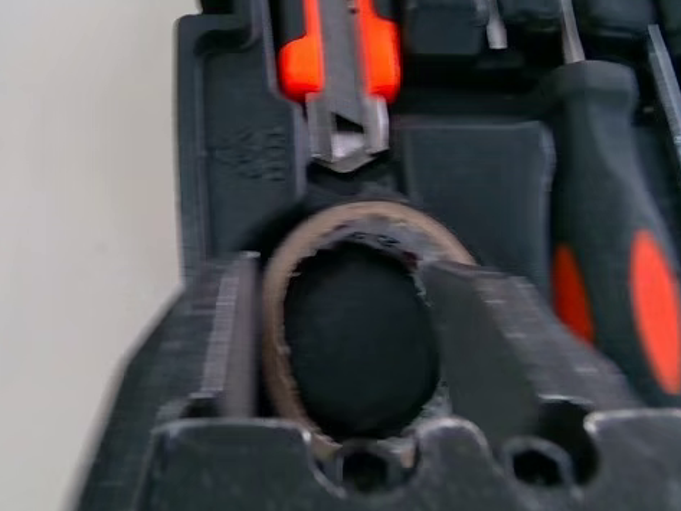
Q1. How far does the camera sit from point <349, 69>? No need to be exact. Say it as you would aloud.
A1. twelve centimetres

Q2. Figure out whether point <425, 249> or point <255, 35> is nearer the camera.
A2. point <425, 249>

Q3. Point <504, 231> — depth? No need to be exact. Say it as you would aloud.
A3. eleven centimetres

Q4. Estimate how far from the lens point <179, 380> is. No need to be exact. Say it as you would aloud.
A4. six centimetres

